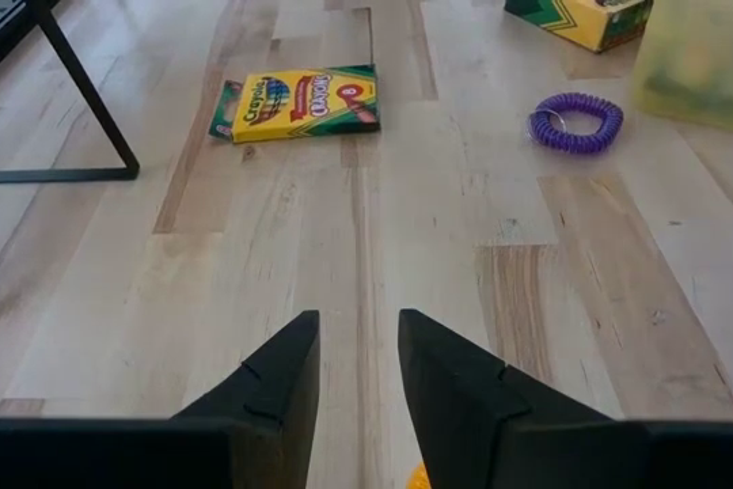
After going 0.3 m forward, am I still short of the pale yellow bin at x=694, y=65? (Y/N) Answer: N
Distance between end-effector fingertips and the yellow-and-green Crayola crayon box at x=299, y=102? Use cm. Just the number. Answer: 22.6
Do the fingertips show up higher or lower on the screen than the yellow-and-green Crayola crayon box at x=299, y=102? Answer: lower
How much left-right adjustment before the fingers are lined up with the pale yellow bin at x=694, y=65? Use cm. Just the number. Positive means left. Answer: -18.5
